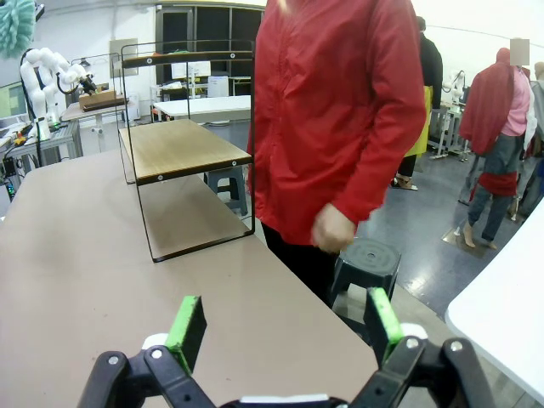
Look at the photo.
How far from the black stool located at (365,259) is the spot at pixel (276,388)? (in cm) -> 102.6 cm
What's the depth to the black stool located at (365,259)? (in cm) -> 126.4 cm
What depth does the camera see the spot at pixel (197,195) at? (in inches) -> 30.1 in
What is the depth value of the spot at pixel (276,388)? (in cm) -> 31.9 cm
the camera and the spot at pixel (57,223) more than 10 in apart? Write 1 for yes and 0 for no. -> 1
